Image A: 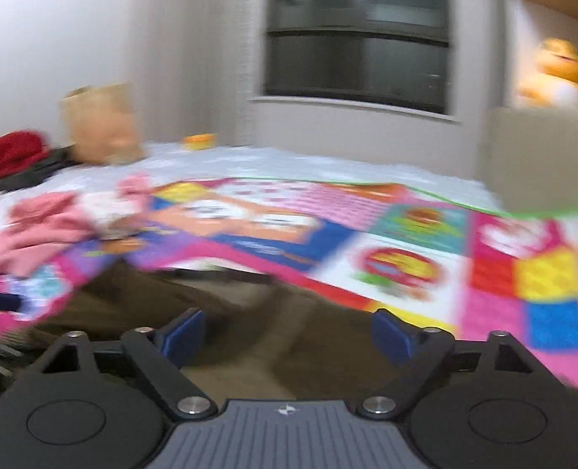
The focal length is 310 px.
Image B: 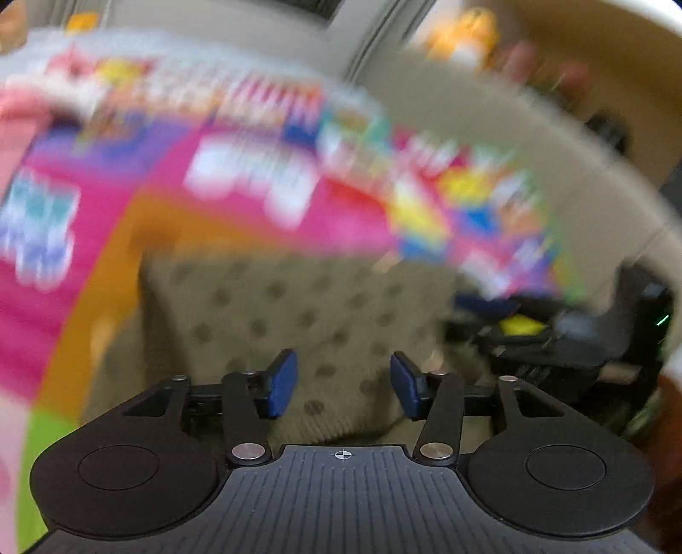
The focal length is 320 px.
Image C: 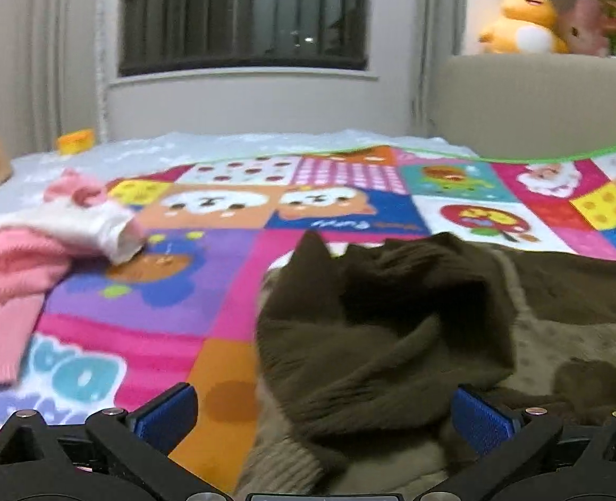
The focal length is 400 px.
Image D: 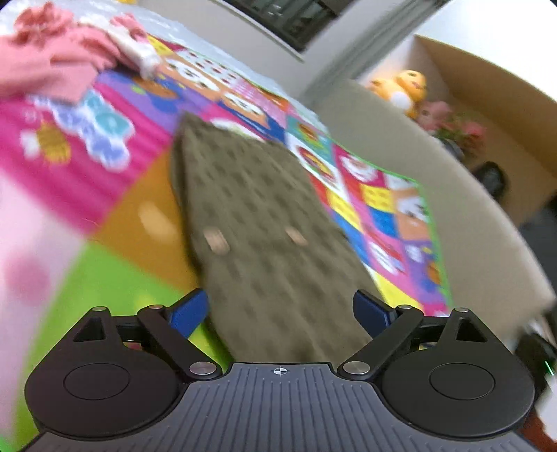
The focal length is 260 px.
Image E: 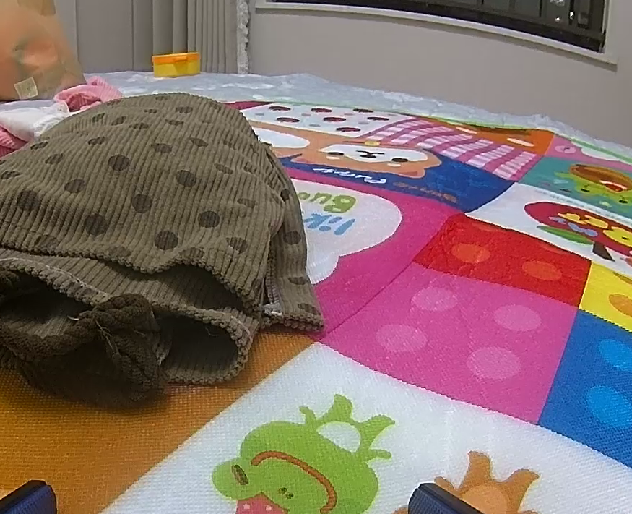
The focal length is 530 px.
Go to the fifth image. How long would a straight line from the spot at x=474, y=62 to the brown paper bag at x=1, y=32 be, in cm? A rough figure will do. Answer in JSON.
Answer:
{"value_cm": 169}
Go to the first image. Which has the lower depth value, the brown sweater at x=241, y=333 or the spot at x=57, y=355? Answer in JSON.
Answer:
{"value": "spot at x=57, y=355"}
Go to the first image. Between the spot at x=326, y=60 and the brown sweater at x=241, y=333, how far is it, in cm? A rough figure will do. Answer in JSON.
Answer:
{"value_cm": 228}
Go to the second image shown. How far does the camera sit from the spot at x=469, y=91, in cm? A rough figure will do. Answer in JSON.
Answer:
{"value_cm": 77}
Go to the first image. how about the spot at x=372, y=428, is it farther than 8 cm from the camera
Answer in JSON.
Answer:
{"value": false}
